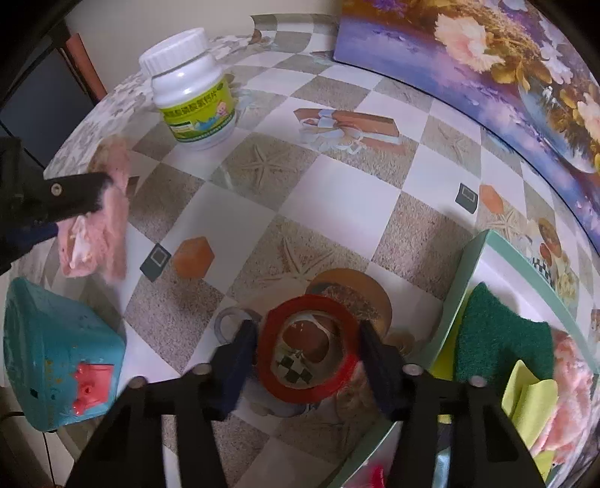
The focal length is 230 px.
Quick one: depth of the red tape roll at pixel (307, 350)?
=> 12.3 centimetres
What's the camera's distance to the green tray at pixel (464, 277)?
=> 10.6 centimetres
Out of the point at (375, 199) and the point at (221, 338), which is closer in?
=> The point at (221, 338)
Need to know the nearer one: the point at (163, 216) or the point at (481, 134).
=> The point at (163, 216)
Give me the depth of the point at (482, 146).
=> 16.9 centimetres
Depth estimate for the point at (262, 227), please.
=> 14.6 centimetres
